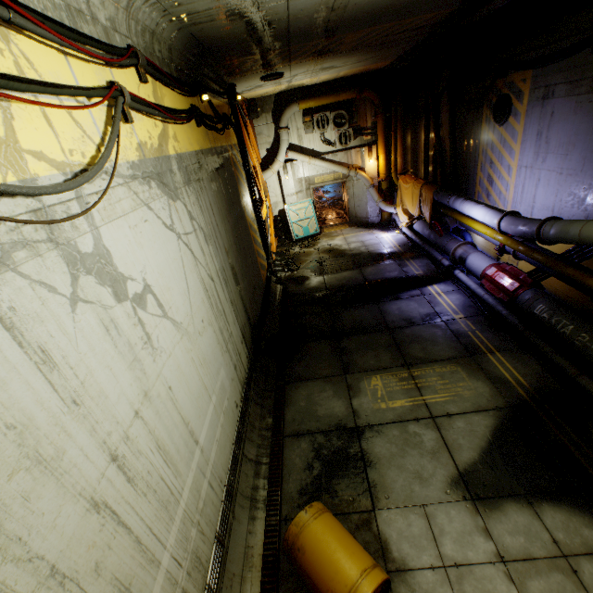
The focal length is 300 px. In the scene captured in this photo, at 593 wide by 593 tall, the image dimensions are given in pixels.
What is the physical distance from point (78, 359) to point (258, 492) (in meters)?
4.25

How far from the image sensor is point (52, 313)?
210 centimetres

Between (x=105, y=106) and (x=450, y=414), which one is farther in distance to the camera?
(x=450, y=414)

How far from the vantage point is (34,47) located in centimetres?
233

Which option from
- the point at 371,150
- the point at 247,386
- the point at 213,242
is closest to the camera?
the point at 213,242

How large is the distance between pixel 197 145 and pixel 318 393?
5860mm

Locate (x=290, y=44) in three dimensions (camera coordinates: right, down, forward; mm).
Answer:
(-143, -5998, 7043)

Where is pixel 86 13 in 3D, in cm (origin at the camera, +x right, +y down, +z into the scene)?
(-215, -290, 304)

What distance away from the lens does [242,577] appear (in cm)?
414

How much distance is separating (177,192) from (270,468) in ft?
16.7

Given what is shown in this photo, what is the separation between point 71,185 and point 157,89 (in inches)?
124

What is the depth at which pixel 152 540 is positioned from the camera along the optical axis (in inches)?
107

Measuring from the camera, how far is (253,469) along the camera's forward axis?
17.9 feet

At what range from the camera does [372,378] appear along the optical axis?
698cm

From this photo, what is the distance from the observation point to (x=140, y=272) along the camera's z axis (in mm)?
3227

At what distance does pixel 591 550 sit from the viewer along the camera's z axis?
380cm

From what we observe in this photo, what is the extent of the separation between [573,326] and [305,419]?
599cm

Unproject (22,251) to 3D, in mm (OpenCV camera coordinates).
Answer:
(-1811, -297, 1961)

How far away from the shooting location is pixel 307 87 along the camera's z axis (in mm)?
14359

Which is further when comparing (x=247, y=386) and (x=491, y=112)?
(x=491, y=112)

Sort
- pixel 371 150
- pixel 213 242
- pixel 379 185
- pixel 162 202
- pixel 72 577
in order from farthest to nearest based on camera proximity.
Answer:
pixel 379 185 > pixel 371 150 > pixel 213 242 > pixel 162 202 > pixel 72 577

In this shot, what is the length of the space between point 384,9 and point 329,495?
30.7 feet

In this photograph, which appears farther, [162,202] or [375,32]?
[375,32]
